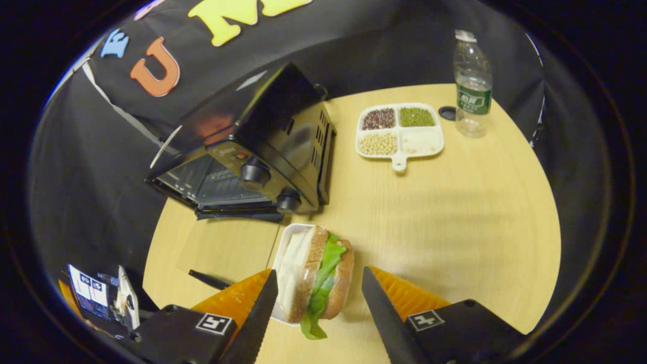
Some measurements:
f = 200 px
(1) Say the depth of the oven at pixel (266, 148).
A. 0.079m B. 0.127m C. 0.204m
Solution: C
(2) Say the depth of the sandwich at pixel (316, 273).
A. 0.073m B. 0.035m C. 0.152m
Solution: C
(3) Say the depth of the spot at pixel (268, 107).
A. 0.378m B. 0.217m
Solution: B
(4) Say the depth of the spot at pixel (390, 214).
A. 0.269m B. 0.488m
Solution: A
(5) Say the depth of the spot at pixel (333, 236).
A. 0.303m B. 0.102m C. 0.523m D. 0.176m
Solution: D
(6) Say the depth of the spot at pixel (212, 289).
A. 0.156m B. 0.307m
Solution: B
